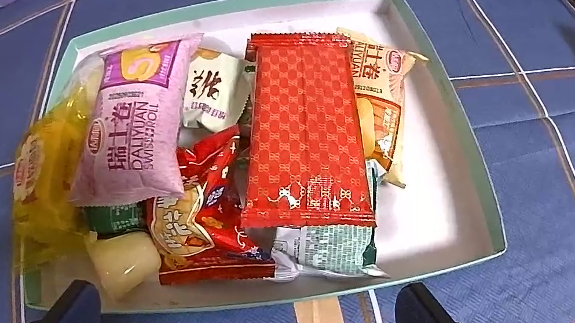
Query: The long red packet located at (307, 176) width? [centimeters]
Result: Around 5.3 cm
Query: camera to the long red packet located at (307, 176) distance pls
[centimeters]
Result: Around 16.0 cm
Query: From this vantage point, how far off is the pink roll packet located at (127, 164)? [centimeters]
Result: Around 15.9 cm
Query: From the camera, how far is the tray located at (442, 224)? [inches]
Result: Around 7.7 in
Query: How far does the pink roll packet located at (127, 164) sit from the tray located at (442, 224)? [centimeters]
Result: Around 18.5 cm
